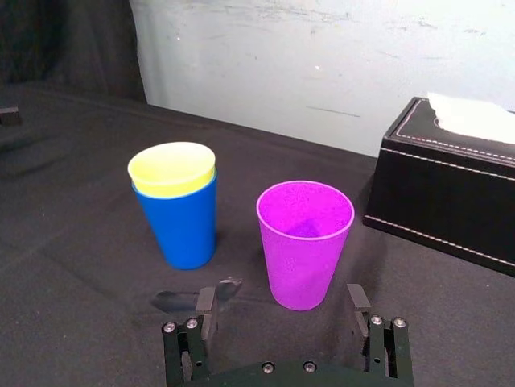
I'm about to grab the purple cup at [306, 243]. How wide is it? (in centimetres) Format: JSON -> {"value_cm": 5.5}
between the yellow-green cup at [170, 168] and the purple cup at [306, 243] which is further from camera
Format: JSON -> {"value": "yellow-green cup"}
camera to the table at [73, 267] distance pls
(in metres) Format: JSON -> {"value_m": 0.274}
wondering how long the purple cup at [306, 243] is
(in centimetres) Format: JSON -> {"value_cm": 9.2}
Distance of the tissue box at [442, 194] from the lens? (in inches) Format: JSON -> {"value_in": 10.2}
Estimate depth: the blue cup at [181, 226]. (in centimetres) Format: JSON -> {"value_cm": 23.5}
